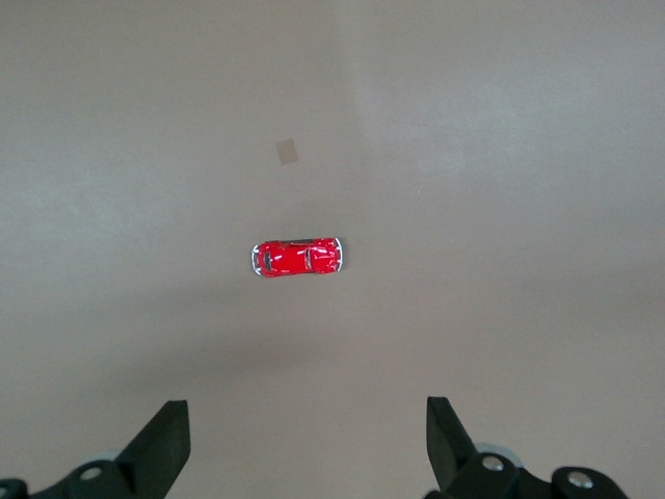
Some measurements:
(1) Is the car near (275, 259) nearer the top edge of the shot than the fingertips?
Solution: Yes.
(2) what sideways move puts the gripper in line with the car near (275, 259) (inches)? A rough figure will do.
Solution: 3in left.
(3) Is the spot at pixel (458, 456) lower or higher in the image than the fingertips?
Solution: Lower.
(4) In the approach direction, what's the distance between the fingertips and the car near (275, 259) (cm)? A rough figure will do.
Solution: 35cm.
